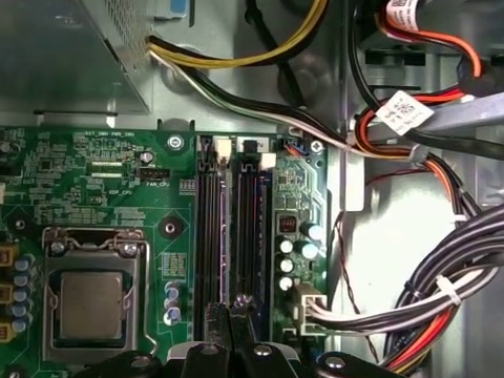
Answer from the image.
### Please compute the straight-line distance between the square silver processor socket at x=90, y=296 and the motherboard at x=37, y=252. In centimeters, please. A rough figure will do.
Close to 4 centimeters.

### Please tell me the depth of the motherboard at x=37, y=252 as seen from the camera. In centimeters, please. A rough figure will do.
Roughly 21 centimeters from the viewpoint.

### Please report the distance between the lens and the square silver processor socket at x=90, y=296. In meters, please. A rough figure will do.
The camera is 0.20 meters from the square silver processor socket at x=90, y=296.

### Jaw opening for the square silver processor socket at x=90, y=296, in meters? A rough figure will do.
Close to 0.03 meters.

